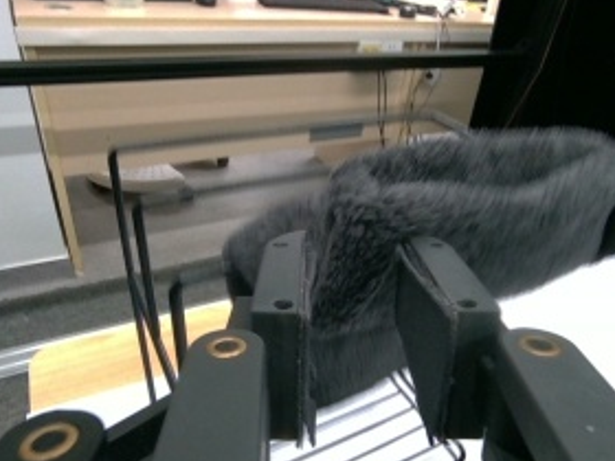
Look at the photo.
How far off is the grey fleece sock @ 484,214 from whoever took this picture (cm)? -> 12cm
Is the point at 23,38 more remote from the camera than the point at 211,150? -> No
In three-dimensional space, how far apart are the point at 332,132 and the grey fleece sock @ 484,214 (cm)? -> 157cm
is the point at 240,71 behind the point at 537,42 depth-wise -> No
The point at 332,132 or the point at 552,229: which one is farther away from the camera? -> The point at 332,132
